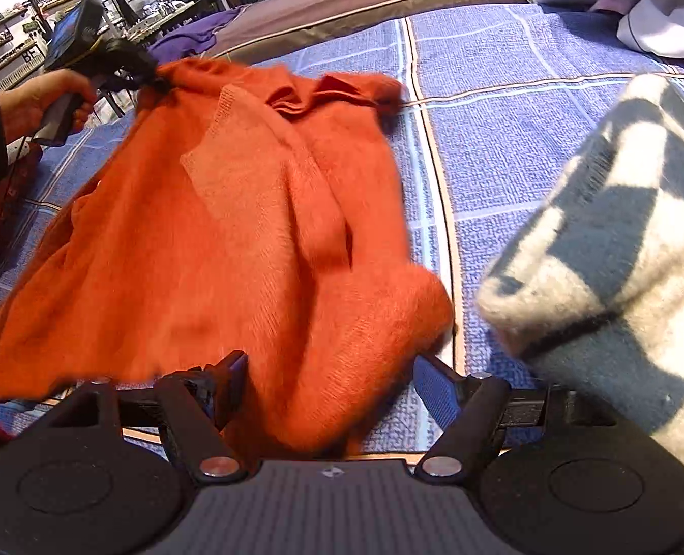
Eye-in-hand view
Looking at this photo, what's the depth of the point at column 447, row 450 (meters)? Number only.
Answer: 0.06
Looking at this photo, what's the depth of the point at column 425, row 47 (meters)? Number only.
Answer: 0.37
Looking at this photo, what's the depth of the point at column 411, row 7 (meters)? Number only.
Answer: 0.73
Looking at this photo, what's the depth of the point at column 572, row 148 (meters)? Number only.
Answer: 0.23
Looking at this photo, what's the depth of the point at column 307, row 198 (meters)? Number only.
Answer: 0.19
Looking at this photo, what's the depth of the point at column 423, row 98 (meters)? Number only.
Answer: 0.31
